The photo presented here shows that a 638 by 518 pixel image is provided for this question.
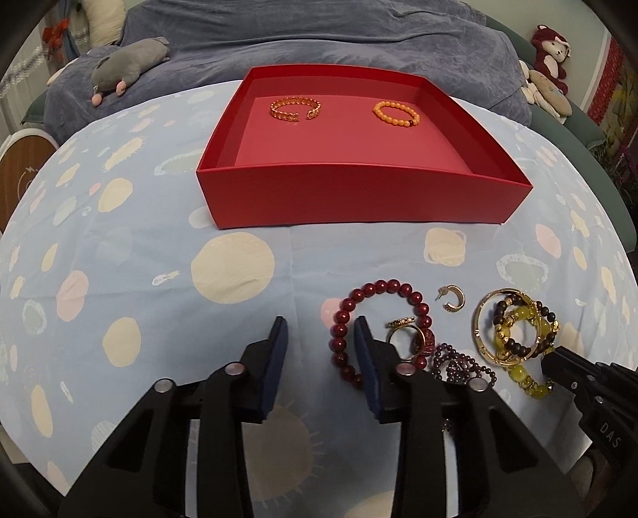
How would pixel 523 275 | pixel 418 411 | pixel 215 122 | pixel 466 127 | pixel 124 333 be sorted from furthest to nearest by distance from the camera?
pixel 215 122, pixel 466 127, pixel 523 275, pixel 124 333, pixel 418 411

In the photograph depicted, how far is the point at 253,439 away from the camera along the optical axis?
3.67 inches

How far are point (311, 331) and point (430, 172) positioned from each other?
0.112 meters

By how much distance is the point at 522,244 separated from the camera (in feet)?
0.552

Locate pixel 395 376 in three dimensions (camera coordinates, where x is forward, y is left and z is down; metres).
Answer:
(0.073, -0.025, 0.040)

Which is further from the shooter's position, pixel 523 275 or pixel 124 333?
pixel 523 275

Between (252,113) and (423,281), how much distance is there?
257mm

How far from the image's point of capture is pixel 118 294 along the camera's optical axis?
125mm

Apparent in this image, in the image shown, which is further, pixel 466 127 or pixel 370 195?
pixel 466 127

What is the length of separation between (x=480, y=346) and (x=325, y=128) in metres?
0.238

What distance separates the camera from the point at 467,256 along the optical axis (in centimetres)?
15.6

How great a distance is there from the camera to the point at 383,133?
23.3 centimetres

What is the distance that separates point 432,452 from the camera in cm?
4.1

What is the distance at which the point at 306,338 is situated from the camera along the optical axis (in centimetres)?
12.3

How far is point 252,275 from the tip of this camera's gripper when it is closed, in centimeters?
4.7

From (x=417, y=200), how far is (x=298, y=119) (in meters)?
0.169

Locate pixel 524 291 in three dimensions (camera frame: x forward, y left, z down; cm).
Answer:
(14.3, -16.2, 2.6)

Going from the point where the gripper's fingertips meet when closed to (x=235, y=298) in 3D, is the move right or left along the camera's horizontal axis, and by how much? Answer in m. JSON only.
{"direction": "left", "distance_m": 0.048}

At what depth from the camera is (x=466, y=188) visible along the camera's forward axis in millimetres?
138

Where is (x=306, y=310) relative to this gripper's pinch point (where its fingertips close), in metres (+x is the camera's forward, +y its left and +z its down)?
(0.001, 0.007, -0.007)

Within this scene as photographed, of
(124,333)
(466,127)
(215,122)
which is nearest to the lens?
(124,333)

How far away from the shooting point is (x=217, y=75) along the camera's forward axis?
581mm

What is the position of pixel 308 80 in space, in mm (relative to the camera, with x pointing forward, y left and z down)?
(262, 14, -236)

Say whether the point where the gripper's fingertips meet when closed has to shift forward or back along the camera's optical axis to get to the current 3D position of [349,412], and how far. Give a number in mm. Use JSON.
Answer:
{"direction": "back", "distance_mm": 27}

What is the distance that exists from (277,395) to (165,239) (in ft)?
0.421

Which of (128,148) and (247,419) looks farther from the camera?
(128,148)

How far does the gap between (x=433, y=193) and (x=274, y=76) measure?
260 mm
